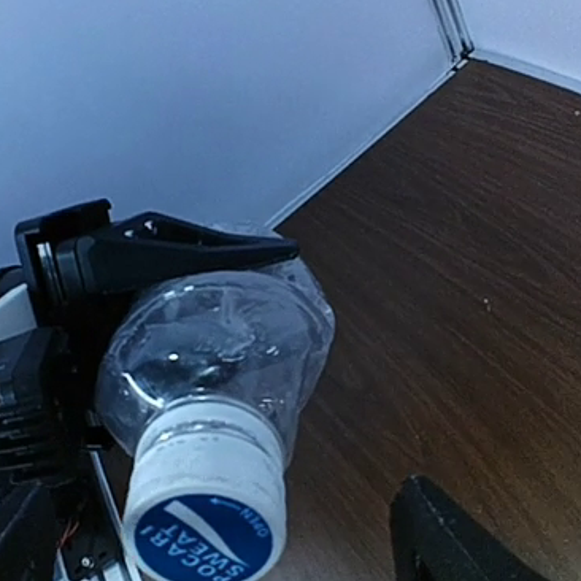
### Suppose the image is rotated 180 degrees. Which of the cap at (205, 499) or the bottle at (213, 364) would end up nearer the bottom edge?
The bottle.

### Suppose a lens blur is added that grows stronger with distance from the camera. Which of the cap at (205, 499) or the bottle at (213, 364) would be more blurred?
The bottle.

